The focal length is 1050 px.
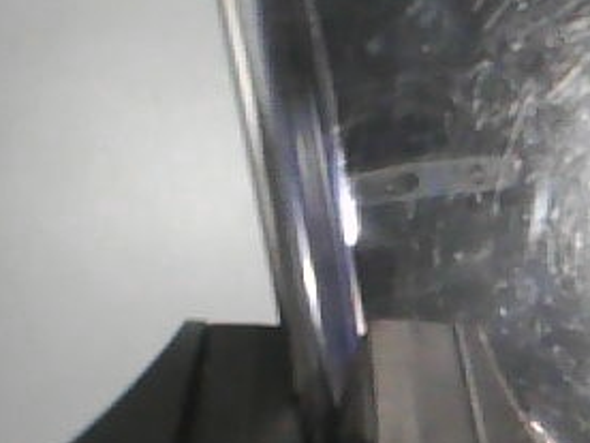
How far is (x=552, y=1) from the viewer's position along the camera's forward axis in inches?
6.96

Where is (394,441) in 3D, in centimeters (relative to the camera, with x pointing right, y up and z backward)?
(0.9, -1.9, -9.4)

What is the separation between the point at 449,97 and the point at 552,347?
1.94 inches

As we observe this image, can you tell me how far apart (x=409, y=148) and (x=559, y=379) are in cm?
5.0

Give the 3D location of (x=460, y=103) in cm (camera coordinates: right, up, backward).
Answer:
(2.8, 2.0, -17.6)

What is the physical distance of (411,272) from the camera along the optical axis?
0.569ft

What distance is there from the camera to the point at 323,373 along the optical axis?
0.109m

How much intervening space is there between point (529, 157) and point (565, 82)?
14mm

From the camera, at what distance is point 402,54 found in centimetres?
17.2

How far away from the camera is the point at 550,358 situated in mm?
187

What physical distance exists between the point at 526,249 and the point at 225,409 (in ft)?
0.317

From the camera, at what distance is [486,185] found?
17.9 cm

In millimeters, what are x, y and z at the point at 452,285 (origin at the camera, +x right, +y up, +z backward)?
(26, -11, -179)

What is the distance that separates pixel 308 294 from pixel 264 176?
1.9 cm

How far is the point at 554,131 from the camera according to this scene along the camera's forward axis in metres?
0.181

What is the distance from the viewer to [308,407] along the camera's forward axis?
104 mm

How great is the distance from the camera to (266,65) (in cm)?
13.4
